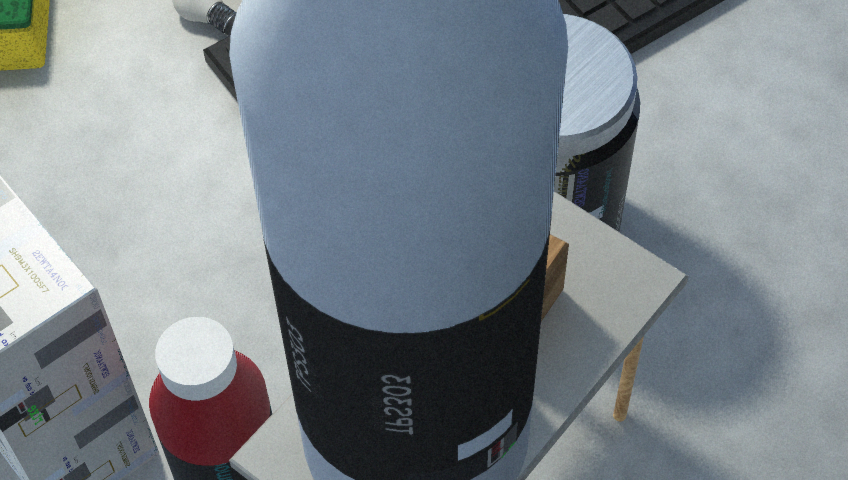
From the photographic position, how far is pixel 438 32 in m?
0.36

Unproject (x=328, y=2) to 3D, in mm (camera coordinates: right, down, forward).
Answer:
(-22, -55, 359)

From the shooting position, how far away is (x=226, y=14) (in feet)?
2.74

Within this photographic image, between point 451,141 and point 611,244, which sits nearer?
point 451,141

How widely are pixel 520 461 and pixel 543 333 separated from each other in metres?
0.06

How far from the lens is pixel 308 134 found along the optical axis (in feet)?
1.23

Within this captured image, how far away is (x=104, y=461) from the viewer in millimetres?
685

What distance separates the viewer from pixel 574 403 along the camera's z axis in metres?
0.60

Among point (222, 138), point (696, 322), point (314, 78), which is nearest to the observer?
point (314, 78)

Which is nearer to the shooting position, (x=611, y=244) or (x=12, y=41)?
(x=611, y=244)

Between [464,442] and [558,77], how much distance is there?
0.540 ft

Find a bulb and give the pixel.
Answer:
(207, 13)

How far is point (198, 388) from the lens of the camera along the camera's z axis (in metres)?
0.59

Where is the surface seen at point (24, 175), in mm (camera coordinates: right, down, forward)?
(-209, -34, 802)

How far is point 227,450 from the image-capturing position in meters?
0.62

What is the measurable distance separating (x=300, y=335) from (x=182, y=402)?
0.14 meters

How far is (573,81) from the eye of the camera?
673 millimetres

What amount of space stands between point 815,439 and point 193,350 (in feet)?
0.99
